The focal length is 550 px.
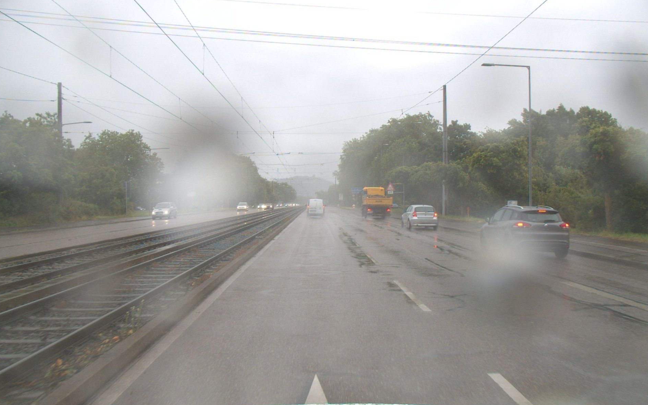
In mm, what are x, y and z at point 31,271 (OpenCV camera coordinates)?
(-7297, 1644, 13858)

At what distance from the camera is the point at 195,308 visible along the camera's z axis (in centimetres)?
795

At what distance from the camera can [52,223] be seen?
44581 mm

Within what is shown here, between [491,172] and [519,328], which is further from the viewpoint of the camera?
[491,172]

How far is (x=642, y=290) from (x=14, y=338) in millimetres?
9975

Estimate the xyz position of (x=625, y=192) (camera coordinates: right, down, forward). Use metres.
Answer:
(13.73, -0.43, 25.00)

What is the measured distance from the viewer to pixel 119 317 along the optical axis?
7747mm

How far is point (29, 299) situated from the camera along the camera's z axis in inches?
365

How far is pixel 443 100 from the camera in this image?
5015 cm

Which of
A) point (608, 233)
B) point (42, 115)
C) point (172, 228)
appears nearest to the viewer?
point (608, 233)

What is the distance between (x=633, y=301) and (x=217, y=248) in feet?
47.3

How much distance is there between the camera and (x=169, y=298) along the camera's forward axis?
976 cm

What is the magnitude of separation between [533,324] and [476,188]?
1473 inches

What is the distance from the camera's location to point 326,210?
5288 centimetres

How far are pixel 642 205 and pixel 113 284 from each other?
21324 mm

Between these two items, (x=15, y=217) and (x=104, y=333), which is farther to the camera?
(x=15, y=217)

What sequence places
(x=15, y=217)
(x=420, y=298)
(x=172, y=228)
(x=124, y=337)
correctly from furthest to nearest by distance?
(x=15, y=217) > (x=172, y=228) > (x=420, y=298) > (x=124, y=337)

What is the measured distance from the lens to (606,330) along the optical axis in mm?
6730

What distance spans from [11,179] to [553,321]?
40.1 meters

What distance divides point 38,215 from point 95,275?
35.5 metres

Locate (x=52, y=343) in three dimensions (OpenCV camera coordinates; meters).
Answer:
(-3.29, 1.63, 6.73)

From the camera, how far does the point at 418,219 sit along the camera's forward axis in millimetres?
31413
